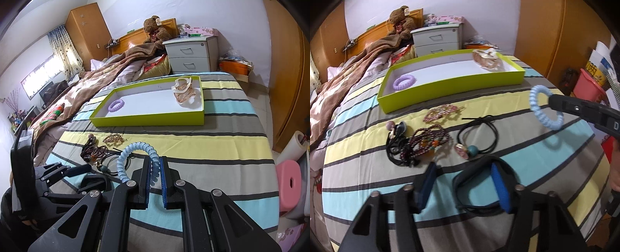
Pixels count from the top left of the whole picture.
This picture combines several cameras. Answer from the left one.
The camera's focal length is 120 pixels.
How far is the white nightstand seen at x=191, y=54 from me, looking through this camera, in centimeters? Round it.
80 cm
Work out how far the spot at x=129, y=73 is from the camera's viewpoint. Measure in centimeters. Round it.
80 cm
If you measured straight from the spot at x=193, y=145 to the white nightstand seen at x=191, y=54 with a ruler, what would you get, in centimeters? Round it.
93 cm
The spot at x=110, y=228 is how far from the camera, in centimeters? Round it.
4 cm
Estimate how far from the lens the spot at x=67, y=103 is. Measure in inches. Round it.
33 in
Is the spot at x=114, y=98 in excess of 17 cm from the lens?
Yes
